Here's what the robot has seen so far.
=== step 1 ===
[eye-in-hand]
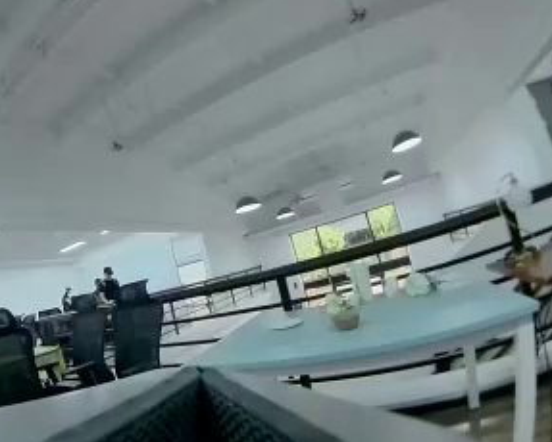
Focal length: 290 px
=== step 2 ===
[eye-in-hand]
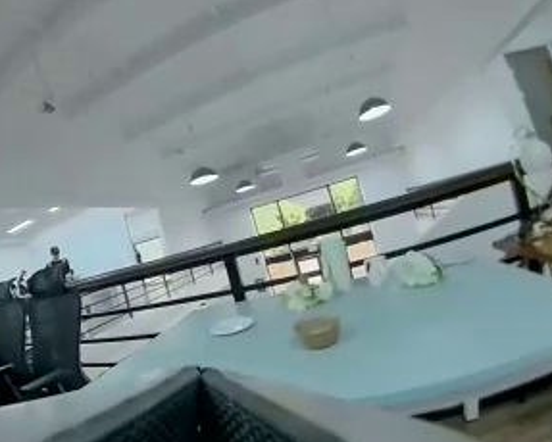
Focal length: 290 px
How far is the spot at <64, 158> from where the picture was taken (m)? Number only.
3.66
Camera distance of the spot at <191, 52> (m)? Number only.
3.58
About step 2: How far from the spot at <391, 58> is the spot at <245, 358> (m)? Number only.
5.78
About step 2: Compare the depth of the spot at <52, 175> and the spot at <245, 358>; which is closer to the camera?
spot at <245, 358>
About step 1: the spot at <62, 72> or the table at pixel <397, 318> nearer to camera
table at pixel <397, 318>
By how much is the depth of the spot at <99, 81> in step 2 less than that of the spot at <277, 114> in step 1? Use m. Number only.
1.86
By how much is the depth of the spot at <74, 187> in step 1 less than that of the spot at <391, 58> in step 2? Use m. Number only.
1.41
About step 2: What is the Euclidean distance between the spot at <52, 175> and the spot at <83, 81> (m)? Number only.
1.47
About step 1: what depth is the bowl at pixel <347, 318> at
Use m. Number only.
1.05
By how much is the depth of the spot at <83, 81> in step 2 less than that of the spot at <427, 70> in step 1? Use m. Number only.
1.56
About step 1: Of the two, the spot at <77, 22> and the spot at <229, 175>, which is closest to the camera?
spot at <77, 22>
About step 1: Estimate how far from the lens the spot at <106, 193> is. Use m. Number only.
4.07
